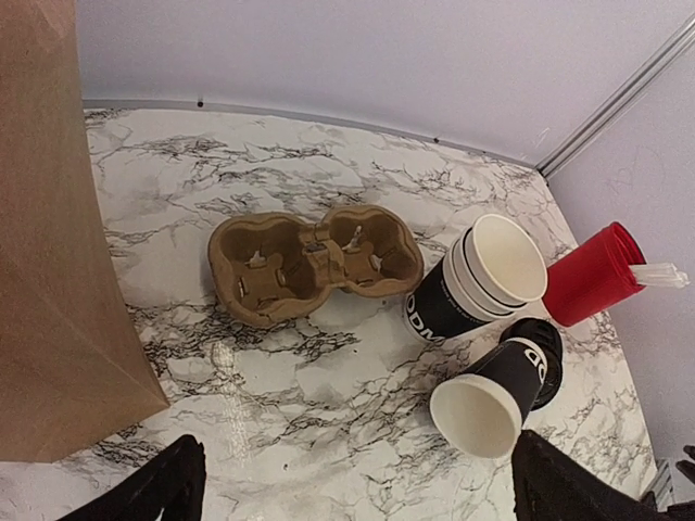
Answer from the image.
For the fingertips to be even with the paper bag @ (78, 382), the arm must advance 16 millimetres.
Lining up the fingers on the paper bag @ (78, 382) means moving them 105 millimetres left and 3 millimetres up.
